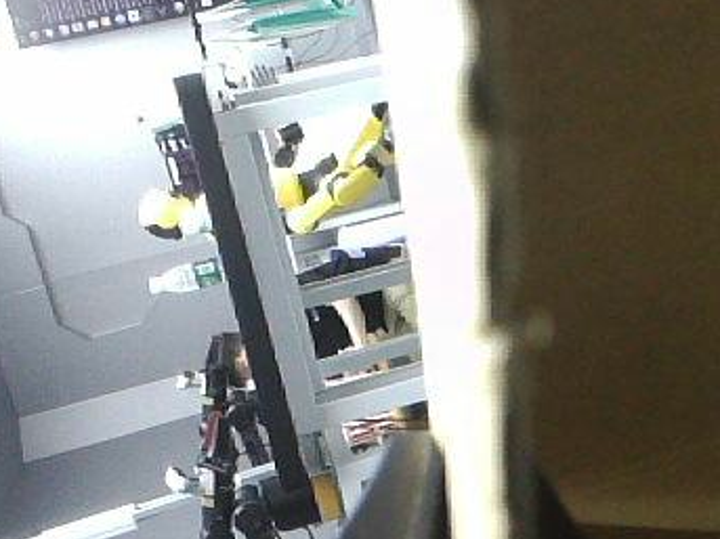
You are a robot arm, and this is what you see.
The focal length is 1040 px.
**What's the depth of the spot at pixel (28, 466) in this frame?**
Roughly 5.61 m from the viewpoint.

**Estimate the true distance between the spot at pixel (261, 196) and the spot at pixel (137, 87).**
About 3.68 m apart.

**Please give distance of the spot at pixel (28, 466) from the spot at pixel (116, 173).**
It's about 1.60 m.

